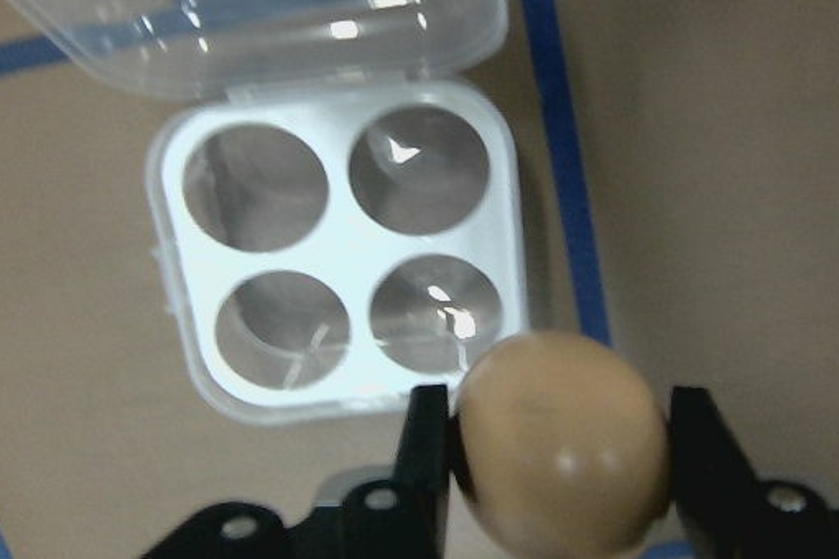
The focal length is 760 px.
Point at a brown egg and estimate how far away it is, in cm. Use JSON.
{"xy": [566, 480], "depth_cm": 13.0}
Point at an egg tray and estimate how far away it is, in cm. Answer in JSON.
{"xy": [339, 224], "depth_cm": 22.1}
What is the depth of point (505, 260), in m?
0.222
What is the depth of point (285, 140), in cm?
23.2
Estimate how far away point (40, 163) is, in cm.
24.3
